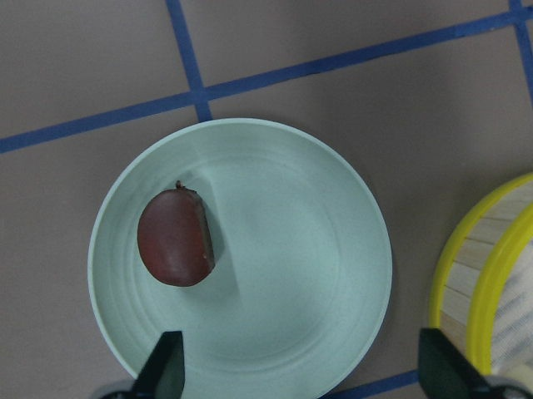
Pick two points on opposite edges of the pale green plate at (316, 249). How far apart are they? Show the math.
Physical size ≈ 19.7 cm
Edges: (87, 258), (391, 258)
Size in the image = 391 − 87 = 304 px
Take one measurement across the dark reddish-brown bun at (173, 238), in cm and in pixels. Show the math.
Physical size ≈ 6.0 cm
Edges: (163, 191), (184, 286)
Size in the image = √((184 − 163)² + (286 − 191)²) = 97 px
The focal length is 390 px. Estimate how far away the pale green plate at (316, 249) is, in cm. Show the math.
Distance from the camera = focal length × physical size / size in the image = 390 × 19.7 / 304 = 25.3 cm
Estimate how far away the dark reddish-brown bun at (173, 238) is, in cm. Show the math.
Distance from the camera = focal length × physical size / size in the image = 390 × 6.0 / 97 = 24.1 cm
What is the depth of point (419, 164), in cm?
28.2
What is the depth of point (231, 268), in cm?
27.4
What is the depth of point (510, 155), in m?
0.29
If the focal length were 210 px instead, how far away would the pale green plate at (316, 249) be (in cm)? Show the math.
Distance from the camera = focal length × physical size / size in the image = 210 × 19.7 / 304 = 13.6 cm
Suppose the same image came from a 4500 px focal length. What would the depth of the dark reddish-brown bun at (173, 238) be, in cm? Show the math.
Distance from the camera = focal length × physical size / size in the image = 4500 × 6.0 / 97 = 278.4 cm
